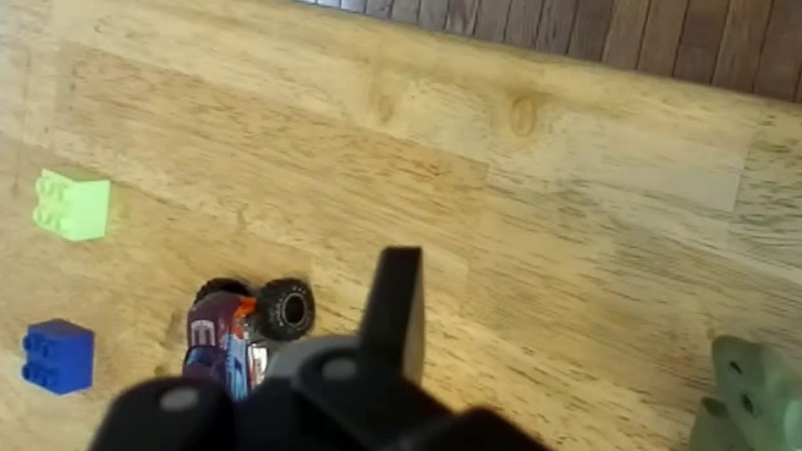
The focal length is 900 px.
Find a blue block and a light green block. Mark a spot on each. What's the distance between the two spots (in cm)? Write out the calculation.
Blue block: at (60, 342), depth ≈ 48.0 cm
Light green block: at (71, 190), depth ≈ 46.5 cm
Difference across the image ≈ 8.3 cm
Depth difference = 48.0 - 46.5 = 1.5 cm
Distance = sqrt(difference across the image^2 + depth difference^2) = sqrt(8.3^2 + 1.5^2) = 8.4 cm
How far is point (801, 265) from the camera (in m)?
0.291
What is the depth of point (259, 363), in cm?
38.7
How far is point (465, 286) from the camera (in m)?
0.361
